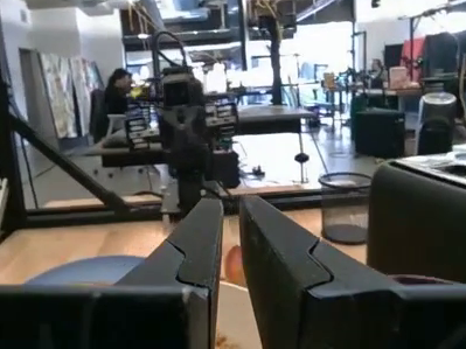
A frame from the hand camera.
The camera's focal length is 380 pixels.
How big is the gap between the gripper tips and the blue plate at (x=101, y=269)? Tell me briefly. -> Distance is 0.435m.
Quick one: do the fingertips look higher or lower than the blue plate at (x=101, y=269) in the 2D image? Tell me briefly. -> In the 2D image, the fingertips appear higher than the blue plate at (x=101, y=269).
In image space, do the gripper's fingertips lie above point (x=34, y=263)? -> Yes.
